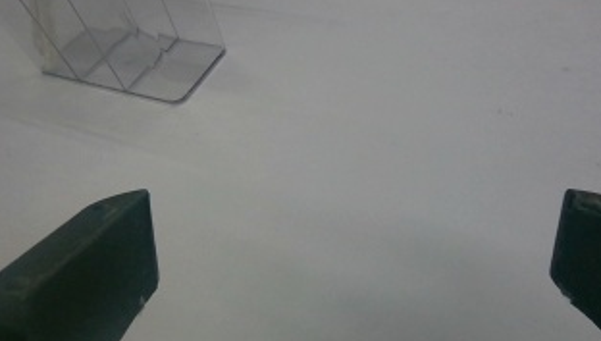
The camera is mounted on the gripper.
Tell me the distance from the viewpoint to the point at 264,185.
8.3 inches.
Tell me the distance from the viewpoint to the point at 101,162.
9.3 inches.
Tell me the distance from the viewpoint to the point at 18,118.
10.8 inches.
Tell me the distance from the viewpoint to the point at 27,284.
2.3 inches.
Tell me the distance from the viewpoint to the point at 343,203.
7.8 inches.
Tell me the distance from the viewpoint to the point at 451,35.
10.3 inches.
